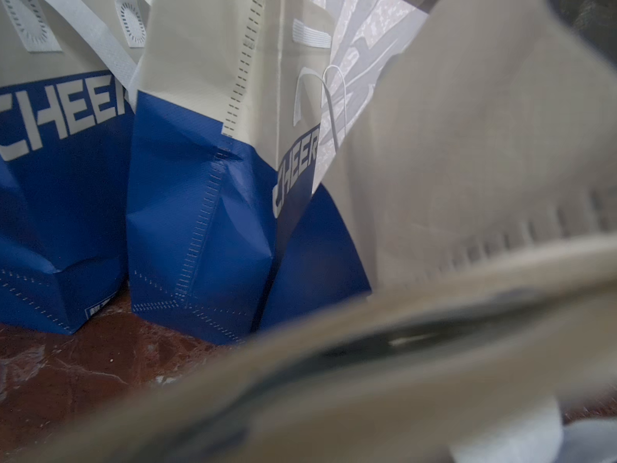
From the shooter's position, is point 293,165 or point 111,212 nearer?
point 293,165

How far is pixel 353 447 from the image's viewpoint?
0.06 m

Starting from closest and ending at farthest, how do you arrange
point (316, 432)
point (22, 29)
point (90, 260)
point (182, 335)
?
point (316, 432)
point (22, 29)
point (90, 260)
point (182, 335)

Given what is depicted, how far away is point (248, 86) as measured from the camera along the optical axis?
0.16m

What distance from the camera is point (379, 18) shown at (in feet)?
1.45

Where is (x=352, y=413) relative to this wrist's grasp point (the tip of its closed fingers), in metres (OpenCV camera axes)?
(0.005, -0.008, -0.032)

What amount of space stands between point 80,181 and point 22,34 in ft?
0.26

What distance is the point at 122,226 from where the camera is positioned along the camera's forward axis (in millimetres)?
233

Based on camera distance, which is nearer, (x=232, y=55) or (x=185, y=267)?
(x=232, y=55)

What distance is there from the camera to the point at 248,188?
18.3 cm

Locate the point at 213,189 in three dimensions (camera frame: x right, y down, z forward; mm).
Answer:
(-65, -28, 185)

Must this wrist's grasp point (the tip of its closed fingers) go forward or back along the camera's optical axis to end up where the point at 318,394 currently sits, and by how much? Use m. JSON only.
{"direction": "back", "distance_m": 0.024}

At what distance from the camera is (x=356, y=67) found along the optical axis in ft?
1.57

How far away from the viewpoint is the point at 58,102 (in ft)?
0.56

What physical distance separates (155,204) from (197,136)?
0.190ft

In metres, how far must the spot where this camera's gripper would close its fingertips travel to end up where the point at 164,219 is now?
0.16

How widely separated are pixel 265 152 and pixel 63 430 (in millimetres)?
218

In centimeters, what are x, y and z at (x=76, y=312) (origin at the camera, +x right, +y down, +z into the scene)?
(-19.0, 6.2, 22.4)

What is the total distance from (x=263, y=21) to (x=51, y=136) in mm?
145

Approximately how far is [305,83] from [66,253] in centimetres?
20.3

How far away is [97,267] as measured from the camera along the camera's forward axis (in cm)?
22.2

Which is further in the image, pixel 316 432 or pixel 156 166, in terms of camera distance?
pixel 156 166

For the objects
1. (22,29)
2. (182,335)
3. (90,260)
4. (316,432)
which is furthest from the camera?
(182,335)

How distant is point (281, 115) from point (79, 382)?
24.2 cm

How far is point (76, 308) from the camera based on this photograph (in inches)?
8.74

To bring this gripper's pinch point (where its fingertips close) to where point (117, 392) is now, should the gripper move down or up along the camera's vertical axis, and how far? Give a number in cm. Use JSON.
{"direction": "down", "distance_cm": 6.7}

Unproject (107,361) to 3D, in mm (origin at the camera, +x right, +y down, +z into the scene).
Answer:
(-166, 100, 224)
